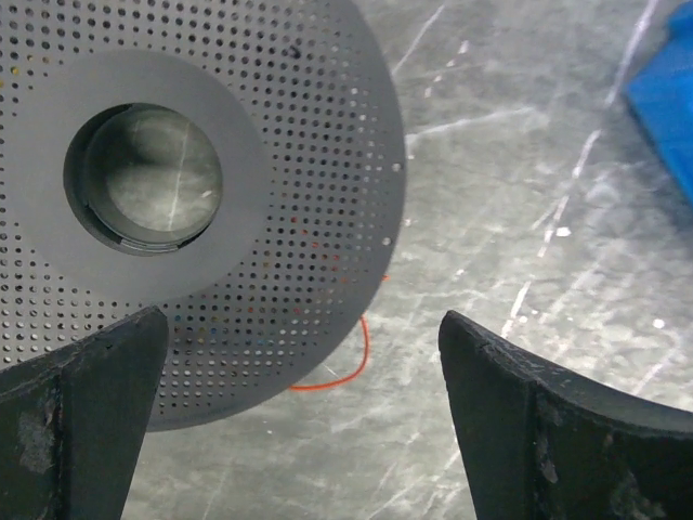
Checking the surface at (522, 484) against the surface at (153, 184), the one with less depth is the surface at (522, 484).
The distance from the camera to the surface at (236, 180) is 17.2cm.
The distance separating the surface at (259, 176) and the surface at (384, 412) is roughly 18.3cm.
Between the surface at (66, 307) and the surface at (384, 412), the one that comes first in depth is the surface at (66, 307).
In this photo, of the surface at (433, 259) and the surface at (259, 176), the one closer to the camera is the surface at (259, 176).
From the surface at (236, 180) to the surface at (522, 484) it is 13.2cm.
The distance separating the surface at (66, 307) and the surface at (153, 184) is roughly 8.2cm.
